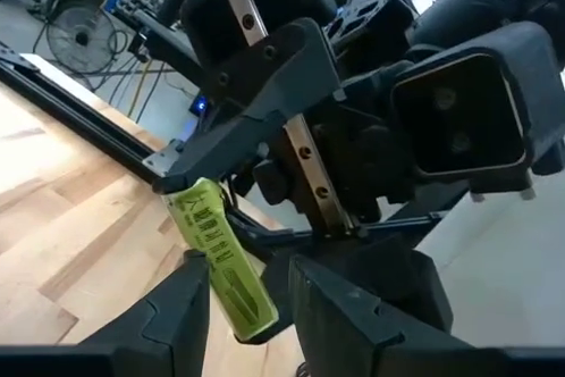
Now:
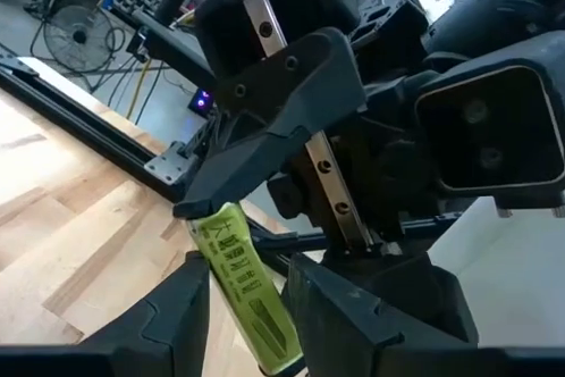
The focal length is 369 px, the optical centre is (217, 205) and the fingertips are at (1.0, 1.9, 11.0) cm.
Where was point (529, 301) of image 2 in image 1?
[507, 291]
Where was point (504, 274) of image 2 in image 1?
[484, 265]
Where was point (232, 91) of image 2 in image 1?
[216, 80]
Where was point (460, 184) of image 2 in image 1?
[434, 169]
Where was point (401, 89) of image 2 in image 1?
[377, 78]
